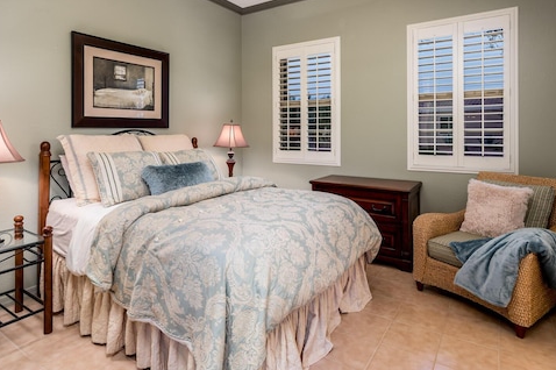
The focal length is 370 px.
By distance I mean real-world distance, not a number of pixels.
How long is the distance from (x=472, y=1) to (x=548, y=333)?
2.91 m

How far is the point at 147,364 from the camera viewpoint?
81.9 inches

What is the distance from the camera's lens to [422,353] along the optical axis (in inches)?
91.3

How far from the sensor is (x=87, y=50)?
3149mm

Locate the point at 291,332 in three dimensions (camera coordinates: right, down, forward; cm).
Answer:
(7, 75, 196)

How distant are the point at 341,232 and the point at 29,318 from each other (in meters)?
2.29

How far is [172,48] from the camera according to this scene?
404cm

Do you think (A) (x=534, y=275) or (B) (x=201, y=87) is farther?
(B) (x=201, y=87)

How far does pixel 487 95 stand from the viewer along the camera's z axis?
3569mm

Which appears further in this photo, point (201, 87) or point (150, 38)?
point (201, 87)

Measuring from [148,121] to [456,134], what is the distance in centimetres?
310

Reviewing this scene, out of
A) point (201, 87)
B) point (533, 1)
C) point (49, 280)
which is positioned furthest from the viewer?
point (201, 87)

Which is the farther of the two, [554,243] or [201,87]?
[201,87]

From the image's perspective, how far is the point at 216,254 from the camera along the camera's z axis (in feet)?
5.57

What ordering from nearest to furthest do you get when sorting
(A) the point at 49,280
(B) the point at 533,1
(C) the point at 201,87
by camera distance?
(A) the point at 49,280 < (B) the point at 533,1 < (C) the point at 201,87

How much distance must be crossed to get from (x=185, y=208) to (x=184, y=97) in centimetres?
230

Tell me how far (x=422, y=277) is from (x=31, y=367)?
2771 mm

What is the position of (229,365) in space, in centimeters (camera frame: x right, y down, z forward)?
(-21, 76, 160)

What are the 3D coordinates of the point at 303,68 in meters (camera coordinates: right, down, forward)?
(0.30, -1.45, 4.59)

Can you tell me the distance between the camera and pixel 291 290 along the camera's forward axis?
1.85 m

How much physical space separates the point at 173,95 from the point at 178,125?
1.07 feet

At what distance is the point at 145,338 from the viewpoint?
208cm

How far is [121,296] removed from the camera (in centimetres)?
208
